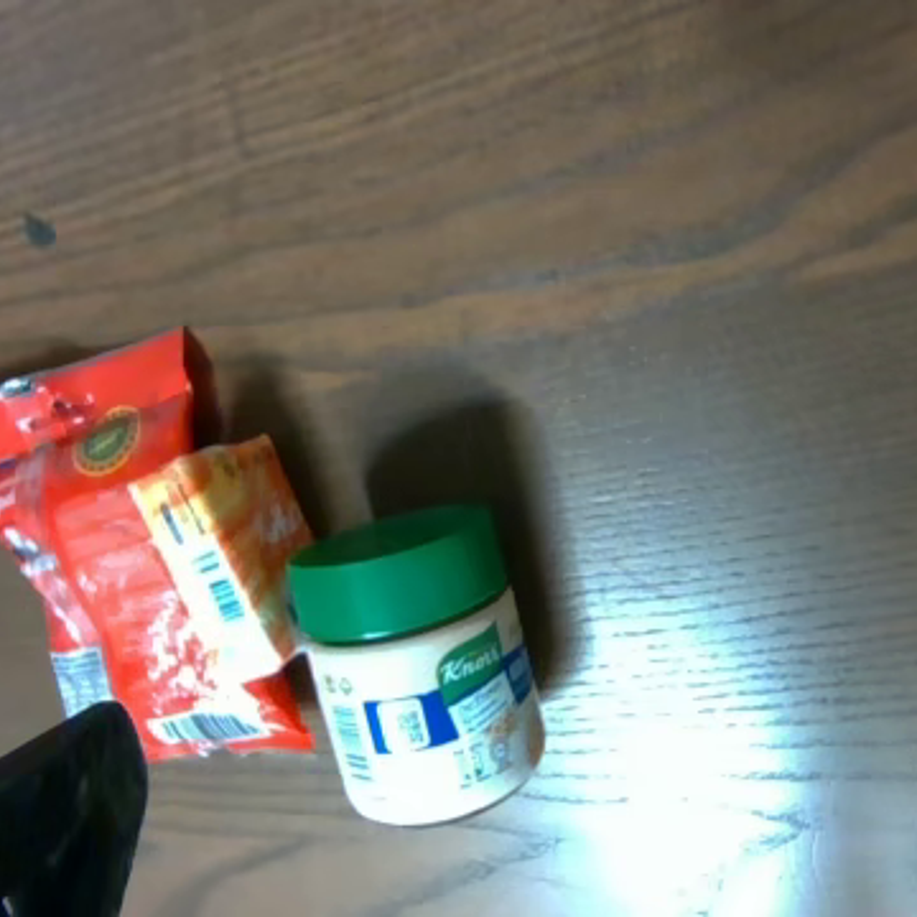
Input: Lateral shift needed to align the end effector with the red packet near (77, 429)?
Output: Left 17.4 cm
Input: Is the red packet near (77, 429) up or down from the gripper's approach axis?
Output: Down
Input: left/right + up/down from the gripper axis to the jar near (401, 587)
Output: Left 3.9 cm, down 5.8 cm
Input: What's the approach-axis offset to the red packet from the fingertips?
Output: 21.1 cm
